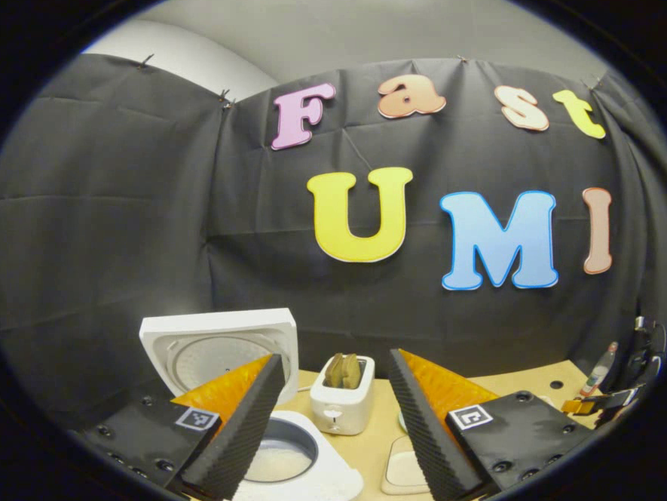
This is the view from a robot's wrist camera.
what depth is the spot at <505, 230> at Around 0.559 metres.
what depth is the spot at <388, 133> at Around 0.716 metres.
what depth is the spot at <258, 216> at Around 0.872 metres.
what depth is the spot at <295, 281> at Around 0.814 metres.
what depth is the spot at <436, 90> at Around 0.632 metres.
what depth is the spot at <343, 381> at Around 0.500 metres.
